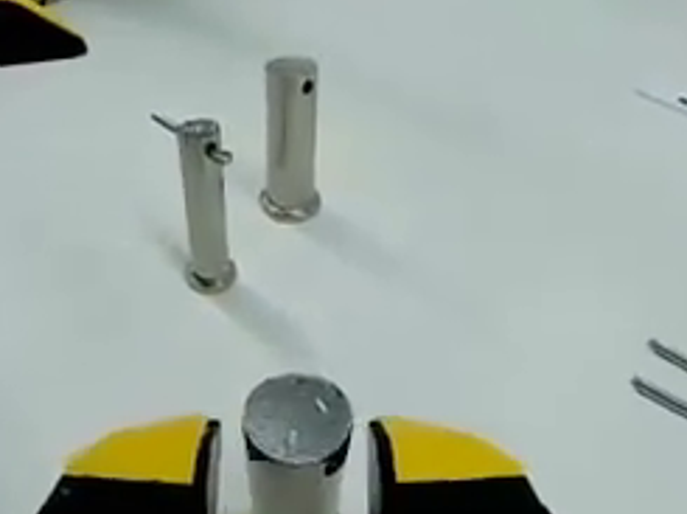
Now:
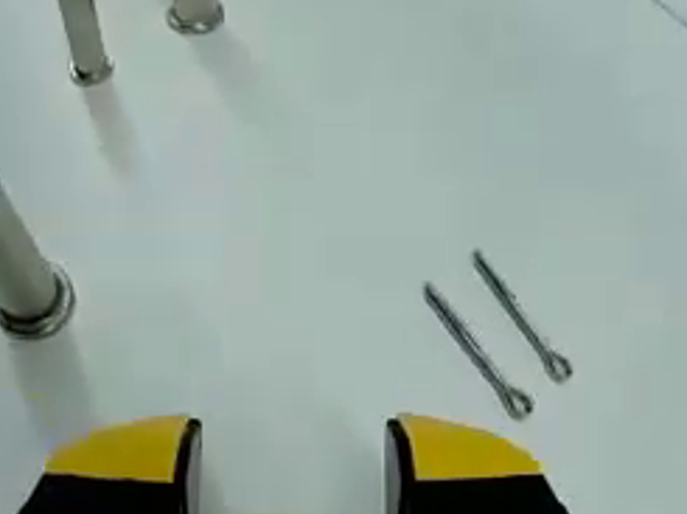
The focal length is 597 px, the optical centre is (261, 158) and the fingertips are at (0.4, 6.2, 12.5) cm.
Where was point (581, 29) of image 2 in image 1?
[609, 137]
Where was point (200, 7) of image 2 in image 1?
[299, 190]
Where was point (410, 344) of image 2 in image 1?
[647, 429]
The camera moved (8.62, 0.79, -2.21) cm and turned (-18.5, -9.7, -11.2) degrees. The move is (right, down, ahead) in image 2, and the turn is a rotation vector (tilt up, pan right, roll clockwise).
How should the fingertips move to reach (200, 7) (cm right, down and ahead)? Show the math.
Match in image 1: (299, 190)
Lens distortion: small
Corrected for the turn = (299, 190) rotated by (18.5, 9.7, 11.2) degrees = (418, 10)
Shift in x = 418 - 200 = 218 px
Pixels from centre = 418 - 261 = 157 px
Depth = (focal length · move right - pixels from centre · move ahead) / shift = (597 · 8.62 - 157 · (-2.21)) / 218 = (5146.14 - (-346.97)) / 218 = 5493.11 / 218 = 25.2 cm
Right of the camera ≈ -2.6 cm
Down from the camera ≈ -6.6 cm
From the fingertips = (right, down, depth) - fingertips = (-2.6, -6.6, 25.2) - (0.4, 6.2, 12.5) = (-3.0, -12.8, 12.7) cm
Between the fingers? no
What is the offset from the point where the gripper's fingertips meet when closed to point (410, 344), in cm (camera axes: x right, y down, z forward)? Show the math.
Match in image 1: (647, 429)
Lens distortion: too large to triangulate
Depth ≈ 16.8 cm
Right of the camera ≈ 4.5 cm
Down from the camera ≈ 5.5 cm
From the fingertips = (right, down, depth) - fingertips = (4.5, 5.5, 16.8) - (0.4, 6.2, 12.5) = (4.1, -0.7, 4.3) cm
Between the fingers? no
